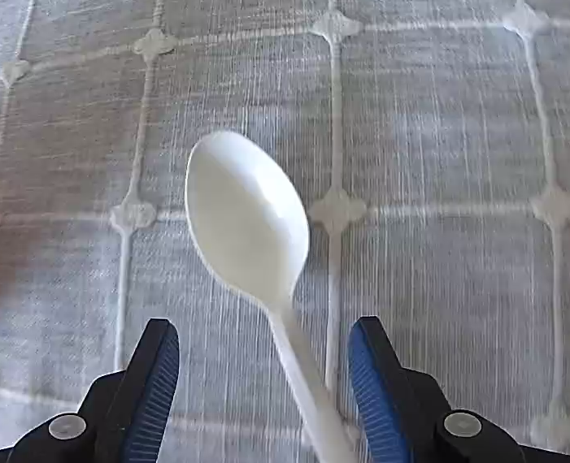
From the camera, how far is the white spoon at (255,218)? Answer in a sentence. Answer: The distance between the camera and the white spoon at (255,218) comes out to 15 cm.
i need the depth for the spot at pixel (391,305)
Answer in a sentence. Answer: The spot at pixel (391,305) has a depth from the camera of 15 cm.
